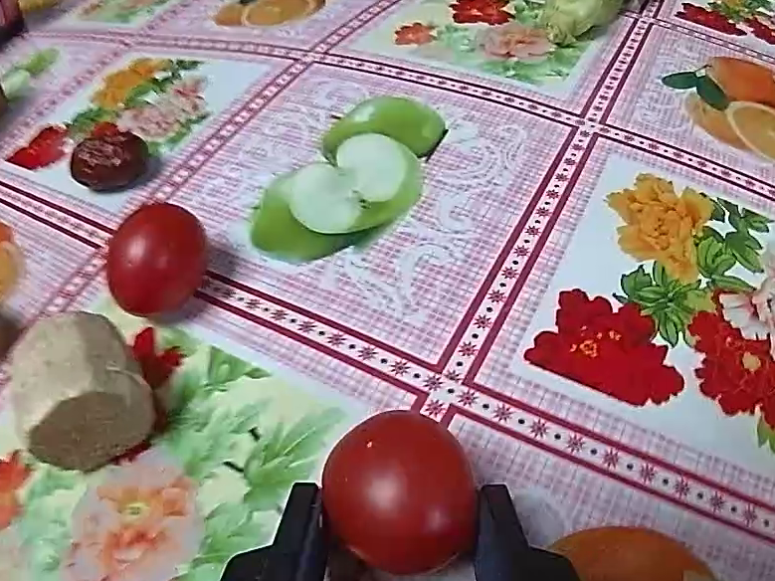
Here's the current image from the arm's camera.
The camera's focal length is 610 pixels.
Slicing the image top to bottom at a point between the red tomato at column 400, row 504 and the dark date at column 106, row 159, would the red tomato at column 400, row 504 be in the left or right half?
right

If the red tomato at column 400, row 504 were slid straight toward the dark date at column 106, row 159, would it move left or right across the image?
left

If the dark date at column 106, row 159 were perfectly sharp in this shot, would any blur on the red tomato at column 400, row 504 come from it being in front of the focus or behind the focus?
in front of the focus

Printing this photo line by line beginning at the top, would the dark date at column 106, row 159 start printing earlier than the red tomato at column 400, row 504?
yes

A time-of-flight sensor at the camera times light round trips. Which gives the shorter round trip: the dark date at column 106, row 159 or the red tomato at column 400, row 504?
the red tomato

